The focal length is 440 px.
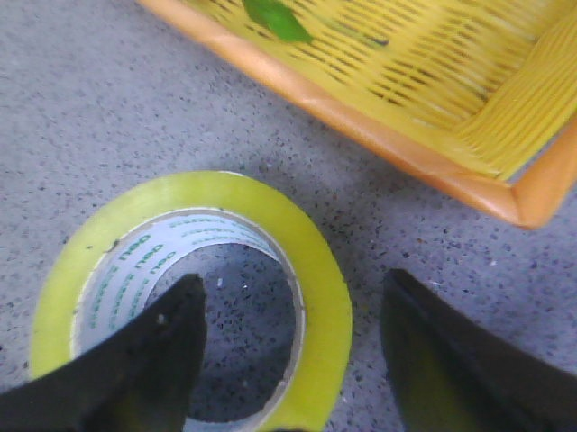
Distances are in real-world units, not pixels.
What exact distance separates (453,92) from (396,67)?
0.098 ft

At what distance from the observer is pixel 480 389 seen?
2.47 inches

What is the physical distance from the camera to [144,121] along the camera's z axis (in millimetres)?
231

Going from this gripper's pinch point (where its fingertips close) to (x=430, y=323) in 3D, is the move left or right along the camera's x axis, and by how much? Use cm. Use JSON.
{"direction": "right", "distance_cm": 2.7}

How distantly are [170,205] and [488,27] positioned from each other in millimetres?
177

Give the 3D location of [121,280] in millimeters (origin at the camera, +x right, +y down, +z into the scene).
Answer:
(-63, 31, 168)

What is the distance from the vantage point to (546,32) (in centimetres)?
21.2

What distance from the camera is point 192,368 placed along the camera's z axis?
4.18 inches

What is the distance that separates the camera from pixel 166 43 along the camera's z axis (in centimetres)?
24.6

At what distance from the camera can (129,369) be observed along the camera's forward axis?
0.211ft

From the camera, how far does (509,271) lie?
0.187 m

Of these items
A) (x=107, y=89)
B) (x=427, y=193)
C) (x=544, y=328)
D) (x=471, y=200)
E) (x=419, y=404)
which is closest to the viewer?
(x=419, y=404)

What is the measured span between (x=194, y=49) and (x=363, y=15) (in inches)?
3.60

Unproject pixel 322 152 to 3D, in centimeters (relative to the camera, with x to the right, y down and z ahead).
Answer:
(1.6, -2.2, 21.3)

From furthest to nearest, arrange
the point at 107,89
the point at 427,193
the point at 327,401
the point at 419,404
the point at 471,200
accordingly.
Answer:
the point at 107,89
the point at 427,193
the point at 471,200
the point at 327,401
the point at 419,404

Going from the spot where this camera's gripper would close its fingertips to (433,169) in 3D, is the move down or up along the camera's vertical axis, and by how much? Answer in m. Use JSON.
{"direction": "up", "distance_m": 0.043}

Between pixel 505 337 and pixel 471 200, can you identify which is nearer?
pixel 471 200

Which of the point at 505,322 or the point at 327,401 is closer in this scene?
the point at 327,401

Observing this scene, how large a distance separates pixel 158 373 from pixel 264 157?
0.147 metres

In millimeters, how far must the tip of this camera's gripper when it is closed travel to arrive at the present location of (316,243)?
36

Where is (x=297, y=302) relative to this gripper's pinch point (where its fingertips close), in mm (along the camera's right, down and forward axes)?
(3, 0, 23)

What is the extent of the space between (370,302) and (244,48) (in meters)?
0.116

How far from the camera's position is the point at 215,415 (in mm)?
182

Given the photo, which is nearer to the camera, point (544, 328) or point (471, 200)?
point (471, 200)

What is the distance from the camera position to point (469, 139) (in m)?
0.186

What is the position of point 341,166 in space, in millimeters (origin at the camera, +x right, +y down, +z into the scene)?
(25, -15, 210)

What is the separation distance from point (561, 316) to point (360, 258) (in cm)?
8.1
